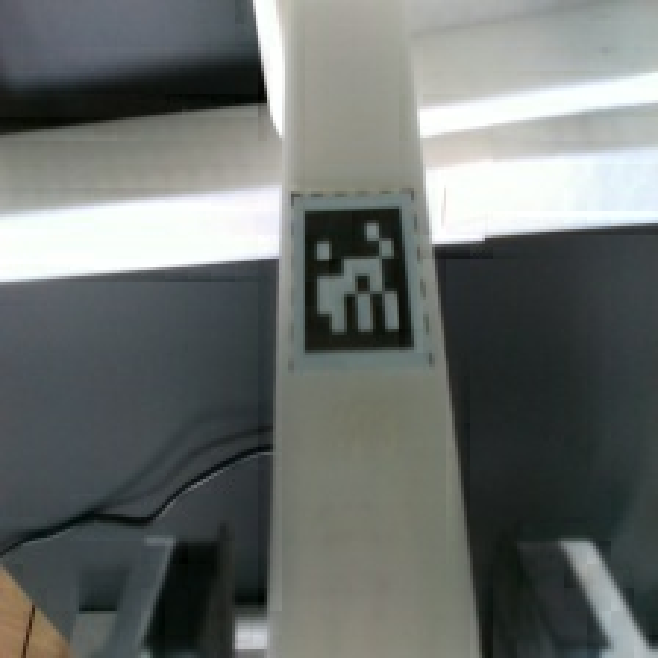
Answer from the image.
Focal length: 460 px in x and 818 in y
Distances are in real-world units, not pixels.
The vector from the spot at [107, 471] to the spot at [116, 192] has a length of 7 inches.
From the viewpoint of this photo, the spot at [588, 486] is 12 inches away.
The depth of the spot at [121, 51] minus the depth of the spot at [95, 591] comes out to -9 inches.
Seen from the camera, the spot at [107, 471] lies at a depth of 12 inches.
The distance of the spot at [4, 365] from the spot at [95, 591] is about 7 inches.
